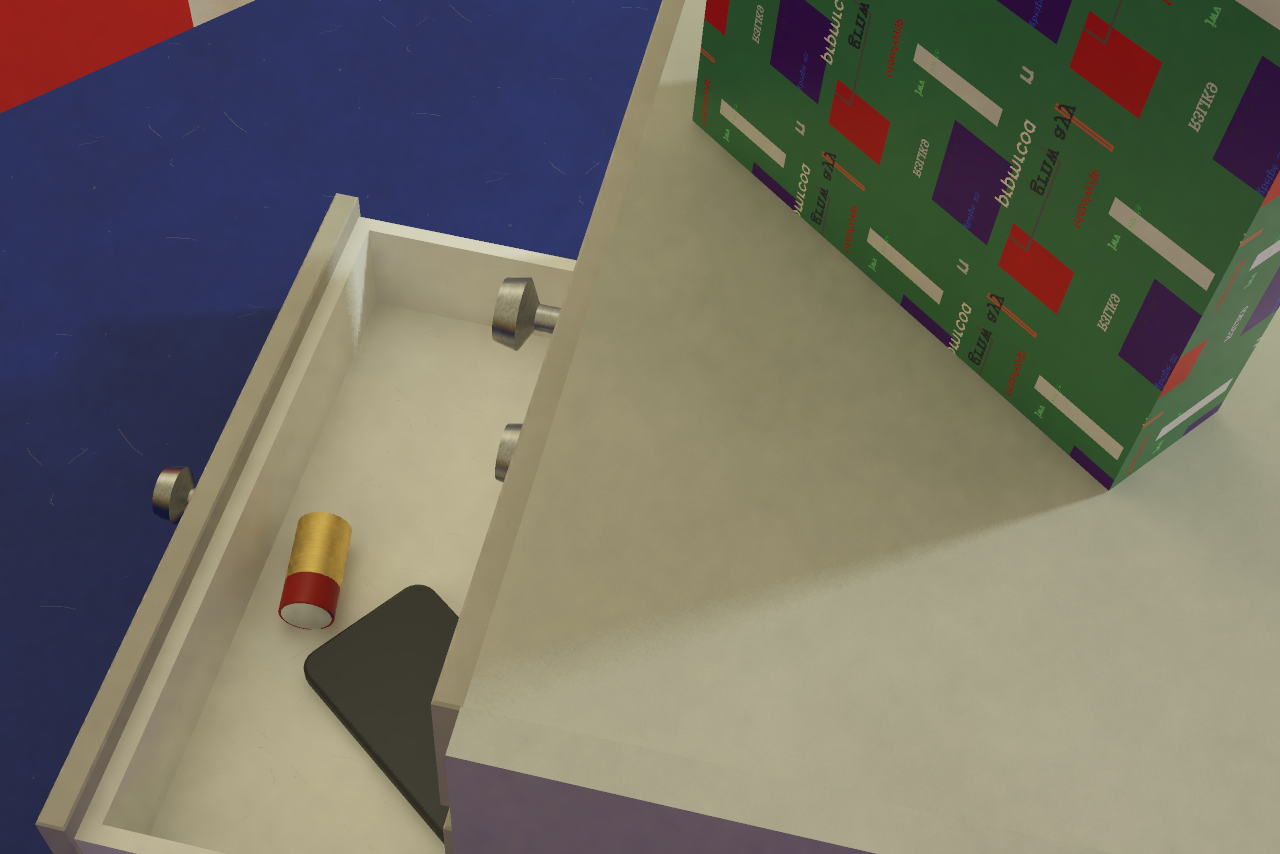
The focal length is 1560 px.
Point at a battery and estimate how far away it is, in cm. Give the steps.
Pixel: (315, 571)
Edge pixels: (303, 628), (329, 513)
Span in pixels = √((329 - 303)² + (628 - 513)²) = 118 px
Physical span ≈ 5.6 cm
Depth = focal length × physical span / span in pixels = 1560 × 5.6 / 118 = 74.0 cm
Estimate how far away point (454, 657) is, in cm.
44.9
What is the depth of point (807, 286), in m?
0.523
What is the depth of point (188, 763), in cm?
68.9
